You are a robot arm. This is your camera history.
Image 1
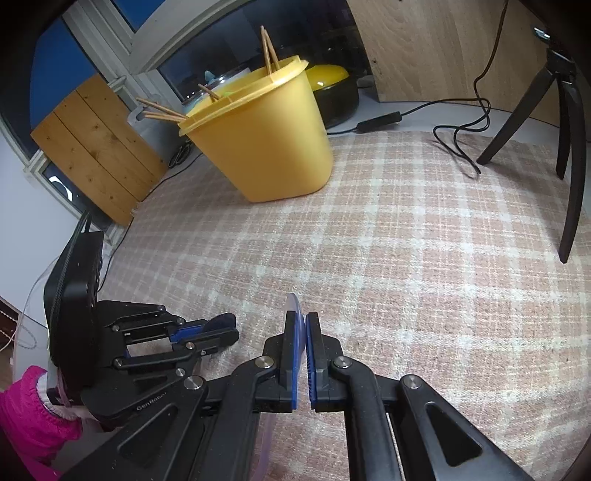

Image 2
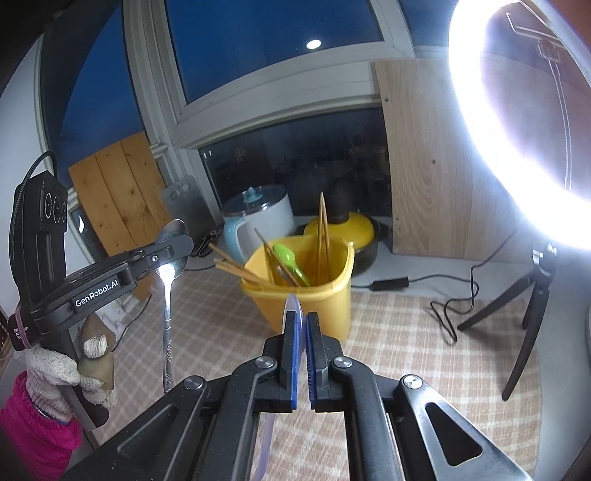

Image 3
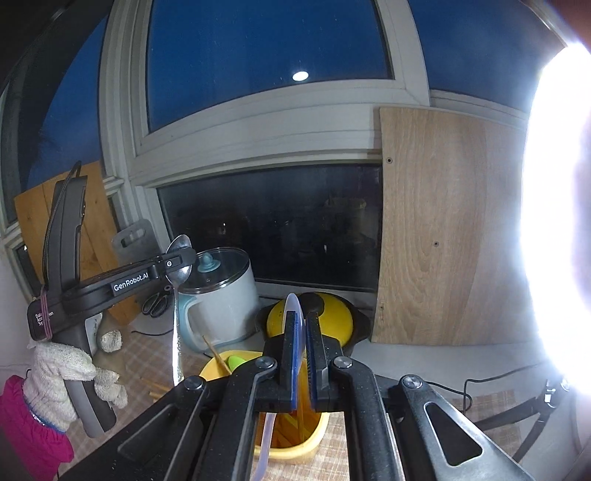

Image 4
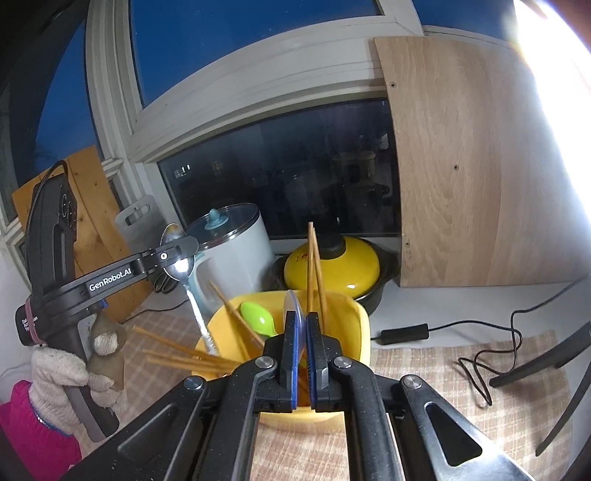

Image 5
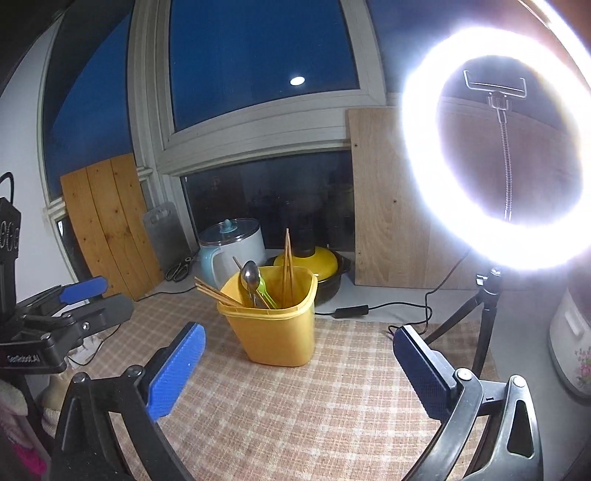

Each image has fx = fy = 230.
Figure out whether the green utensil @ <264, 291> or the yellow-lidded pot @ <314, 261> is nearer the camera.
Of the two, the yellow-lidded pot @ <314, 261> and the green utensil @ <264, 291>, the one nearest the camera is the green utensil.
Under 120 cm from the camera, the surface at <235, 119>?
Yep.
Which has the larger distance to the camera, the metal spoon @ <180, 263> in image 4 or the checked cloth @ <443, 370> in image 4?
Given the metal spoon @ <180, 263> in image 4 and the checked cloth @ <443, 370> in image 4, the farther one from the lens is the checked cloth.
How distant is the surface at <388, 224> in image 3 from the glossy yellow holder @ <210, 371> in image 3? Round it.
The actual distance between the glossy yellow holder @ <210, 371> in image 3 and the surface at <388, 224> in image 3 is close to 32 cm.
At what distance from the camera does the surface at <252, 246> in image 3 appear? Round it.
The surface at <252, 246> in image 3 has a depth from the camera of 56 cm.
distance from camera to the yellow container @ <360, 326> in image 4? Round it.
Seen from the camera, the yellow container @ <360, 326> in image 4 lies at a depth of 17 cm.
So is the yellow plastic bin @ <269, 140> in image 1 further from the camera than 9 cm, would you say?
Yep.
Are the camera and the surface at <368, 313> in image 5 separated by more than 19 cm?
Yep.
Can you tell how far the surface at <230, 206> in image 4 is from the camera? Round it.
The surface at <230, 206> in image 4 is at a depth of 47 cm.
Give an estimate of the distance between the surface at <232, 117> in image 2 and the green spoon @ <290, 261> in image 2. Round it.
Between the surface at <232, 117> in image 2 and the green spoon @ <290, 261> in image 2, the distance is 43 cm.
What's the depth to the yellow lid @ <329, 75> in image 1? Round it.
Along the camera's viewing axis, the yellow lid @ <329, 75> in image 1 is 27 cm out.
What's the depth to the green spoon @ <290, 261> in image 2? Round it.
From the lens, the green spoon @ <290, 261> in image 2 is about 35 cm away.
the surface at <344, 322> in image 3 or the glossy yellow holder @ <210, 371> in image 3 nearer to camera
Of the surface at <344, 322> in image 3 and the glossy yellow holder @ <210, 371> in image 3, nearest the camera position is the glossy yellow holder @ <210, 371> in image 3.
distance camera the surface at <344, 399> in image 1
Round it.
The depth of the surface at <344, 399> in image 1 is 7 cm.
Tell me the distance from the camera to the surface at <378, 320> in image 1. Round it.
The distance between the lens and the surface at <378, 320> in image 1 is 16 cm.
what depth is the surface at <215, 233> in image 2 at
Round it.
The picture puts the surface at <215, 233> in image 2 at a depth of 75 cm.
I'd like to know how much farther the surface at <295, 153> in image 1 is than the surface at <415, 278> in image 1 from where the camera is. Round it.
Compared with the surface at <415, 278> in image 1, the surface at <295, 153> in image 1 is farther from the lens by 4 cm.
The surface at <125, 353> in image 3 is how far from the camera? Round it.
Looking through the camera, the surface at <125, 353> in image 3 is about 40 cm away.
